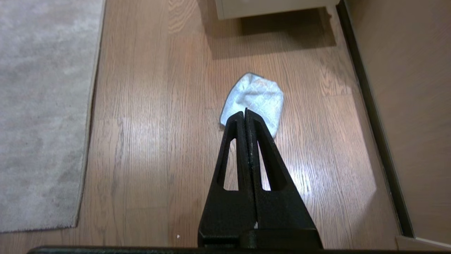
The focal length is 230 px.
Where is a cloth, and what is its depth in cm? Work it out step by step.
Position in the image: (255, 97)
Edge pixels: (227, 97), (282, 109)
Span in pixels = √((282 − 227)² + (109 − 97)²) = 56 px
Actual span ≈ 17.6 cm
Depth = focal length × actual span / span in pixels = 230 × 17.6 / 56 = 72.3 cm
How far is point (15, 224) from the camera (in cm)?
67.8
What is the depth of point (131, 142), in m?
0.738
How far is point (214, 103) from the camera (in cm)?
75.3
